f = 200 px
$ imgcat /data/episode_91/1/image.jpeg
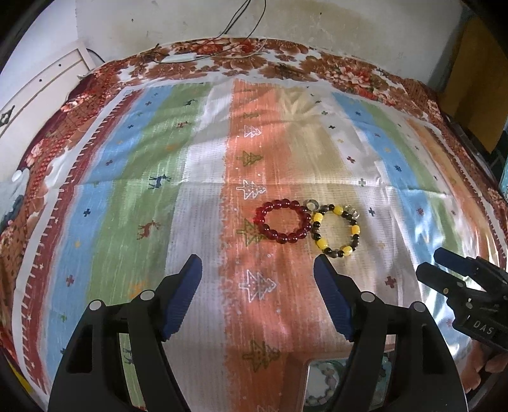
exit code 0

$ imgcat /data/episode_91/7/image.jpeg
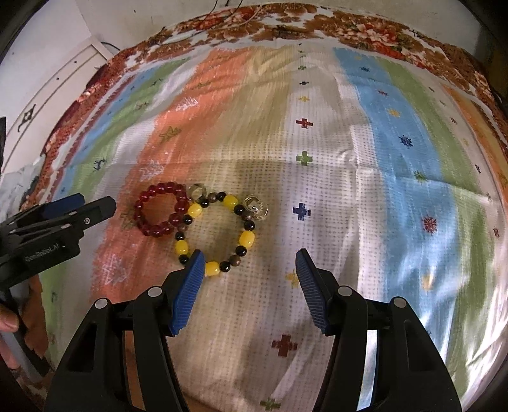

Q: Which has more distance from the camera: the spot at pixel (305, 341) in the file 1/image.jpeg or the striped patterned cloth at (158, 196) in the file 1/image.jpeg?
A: striped patterned cloth at (158, 196) in the file 1/image.jpeg
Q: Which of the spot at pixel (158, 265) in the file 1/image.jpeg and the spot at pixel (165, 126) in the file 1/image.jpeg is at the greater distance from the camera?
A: spot at pixel (165, 126) in the file 1/image.jpeg
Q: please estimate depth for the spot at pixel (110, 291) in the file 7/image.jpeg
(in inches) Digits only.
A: 6.4
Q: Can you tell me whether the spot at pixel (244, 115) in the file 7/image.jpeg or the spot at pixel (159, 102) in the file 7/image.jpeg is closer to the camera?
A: spot at pixel (244, 115) in the file 7/image.jpeg
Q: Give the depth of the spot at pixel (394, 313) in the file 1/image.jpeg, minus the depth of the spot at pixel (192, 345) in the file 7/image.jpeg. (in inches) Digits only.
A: -2.7
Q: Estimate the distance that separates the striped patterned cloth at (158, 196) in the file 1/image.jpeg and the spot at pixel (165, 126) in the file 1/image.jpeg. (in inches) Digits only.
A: 7.6
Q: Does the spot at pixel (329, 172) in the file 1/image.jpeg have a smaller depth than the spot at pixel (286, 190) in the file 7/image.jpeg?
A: no
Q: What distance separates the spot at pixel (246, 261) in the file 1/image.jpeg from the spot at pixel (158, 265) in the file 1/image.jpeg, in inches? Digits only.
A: 4.2
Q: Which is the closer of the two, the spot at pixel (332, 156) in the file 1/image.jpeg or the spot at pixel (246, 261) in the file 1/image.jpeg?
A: spot at pixel (246, 261) in the file 1/image.jpeg
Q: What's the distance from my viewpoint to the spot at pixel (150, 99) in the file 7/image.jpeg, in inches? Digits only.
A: 13.0
